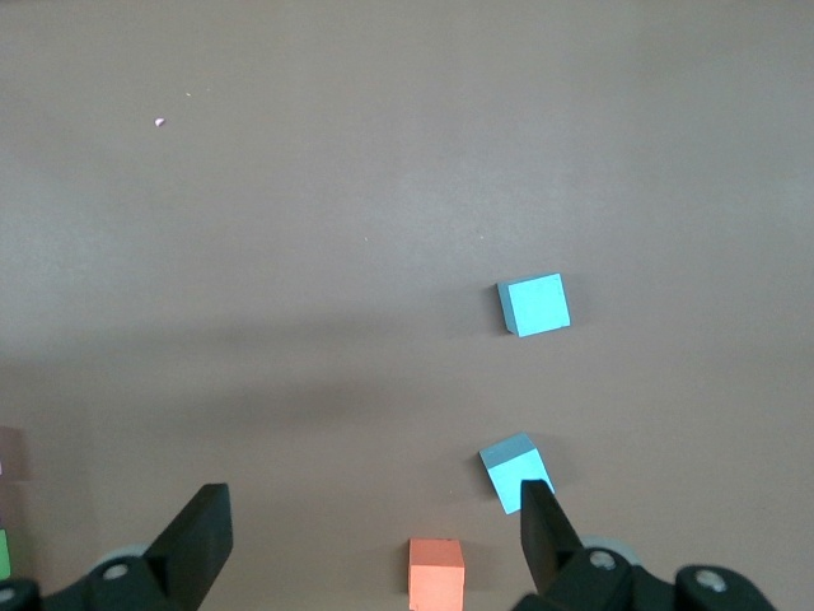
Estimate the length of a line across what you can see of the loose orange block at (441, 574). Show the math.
Physical span: about 6.4 cm
Edges: (408, 574), (464, 574)
Span in pixels = 464 - 408 = 56 px
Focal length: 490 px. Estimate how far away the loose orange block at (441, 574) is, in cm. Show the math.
Depth = focal length * physical span / span in pixels = 490 * 6.4 / 56 = 56.0 cm
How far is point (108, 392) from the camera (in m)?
0.59
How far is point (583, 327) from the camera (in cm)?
59.8
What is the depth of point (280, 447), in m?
0.60
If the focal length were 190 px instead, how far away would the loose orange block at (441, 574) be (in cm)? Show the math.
Depth = focal length * physical span / span in pixels = 190 * 6.4 / 56 = 21.7 cm
